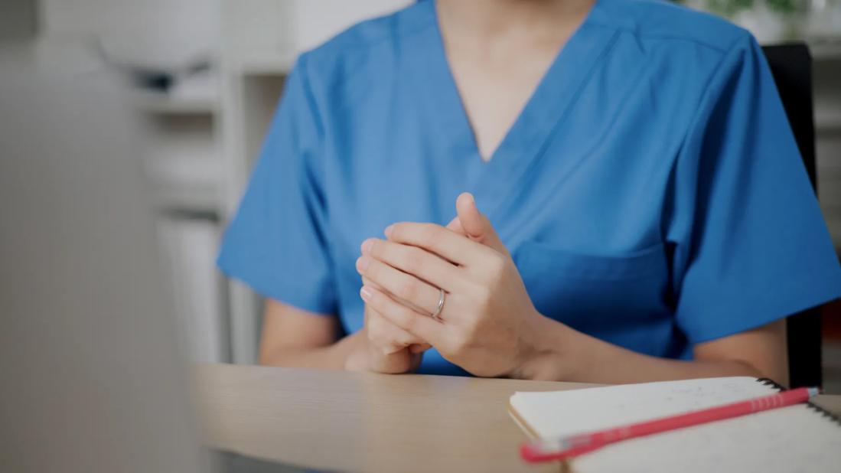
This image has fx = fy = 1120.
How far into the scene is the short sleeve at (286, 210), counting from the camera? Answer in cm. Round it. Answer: 101 centimetres
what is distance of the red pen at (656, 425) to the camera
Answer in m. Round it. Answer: 0.61 metres
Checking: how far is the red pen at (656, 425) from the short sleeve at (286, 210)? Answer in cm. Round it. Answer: 49 centimetres
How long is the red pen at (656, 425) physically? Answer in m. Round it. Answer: 0.16 metres
